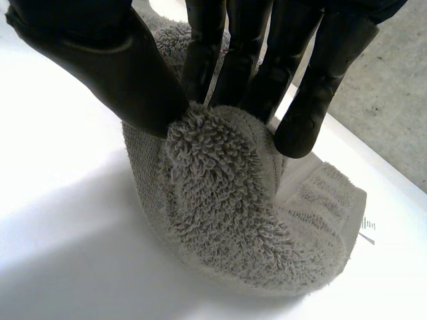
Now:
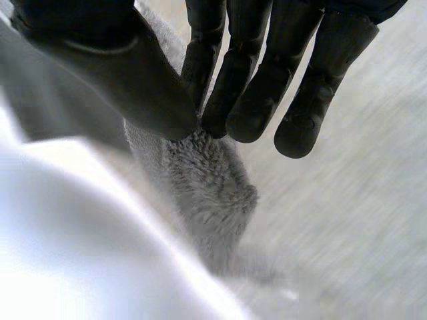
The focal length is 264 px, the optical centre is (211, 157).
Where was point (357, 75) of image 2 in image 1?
out of view
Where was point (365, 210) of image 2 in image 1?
out of view
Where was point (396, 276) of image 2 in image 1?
out of view
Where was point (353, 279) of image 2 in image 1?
out of view
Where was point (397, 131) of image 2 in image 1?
out of view
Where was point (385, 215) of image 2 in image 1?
out of view
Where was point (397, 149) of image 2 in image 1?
out of view
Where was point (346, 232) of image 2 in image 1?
out of view
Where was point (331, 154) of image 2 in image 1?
out of view
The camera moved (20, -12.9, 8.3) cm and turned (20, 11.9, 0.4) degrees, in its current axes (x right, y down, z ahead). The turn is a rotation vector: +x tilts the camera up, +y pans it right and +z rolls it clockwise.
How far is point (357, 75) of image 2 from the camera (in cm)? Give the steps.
Same point in image 1: out of view, so can't triangulate
Estimated depth ≈ 55.9 cm
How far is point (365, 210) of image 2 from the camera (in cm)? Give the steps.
Same point in image 1: out of view, so can't triangulate
Estimated depth ≈ 51.8 cm
